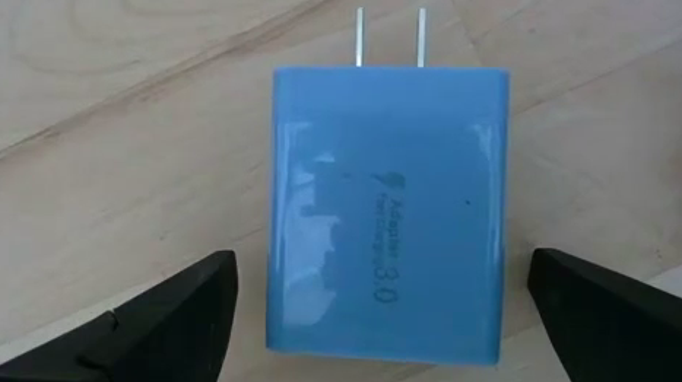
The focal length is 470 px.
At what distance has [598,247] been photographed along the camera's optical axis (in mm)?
111

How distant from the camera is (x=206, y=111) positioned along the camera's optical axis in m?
0.12

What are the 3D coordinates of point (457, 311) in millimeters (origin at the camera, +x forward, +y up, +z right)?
(86, -22, 21)

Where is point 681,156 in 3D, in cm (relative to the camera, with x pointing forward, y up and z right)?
(11.0, 0.8, 8.0)

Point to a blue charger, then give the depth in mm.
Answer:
(387, 204), 87 mm

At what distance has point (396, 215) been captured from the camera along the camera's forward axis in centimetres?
8.7

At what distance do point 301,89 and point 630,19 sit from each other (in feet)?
0.27

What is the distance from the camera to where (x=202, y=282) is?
0.285 ft

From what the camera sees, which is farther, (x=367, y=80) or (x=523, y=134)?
(x=523, y=134)

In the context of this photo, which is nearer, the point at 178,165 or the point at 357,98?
the point at 357,98

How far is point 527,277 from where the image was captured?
0.366ft

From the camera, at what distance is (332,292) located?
0.288 ft

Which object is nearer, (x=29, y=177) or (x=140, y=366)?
(x=140, y=366)

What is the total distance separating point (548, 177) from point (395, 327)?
0.06 meters

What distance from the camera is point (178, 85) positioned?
120 mm

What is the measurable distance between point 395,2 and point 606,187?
67 millimetres

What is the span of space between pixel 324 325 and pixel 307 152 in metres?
0.03

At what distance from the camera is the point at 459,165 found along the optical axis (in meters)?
0.09
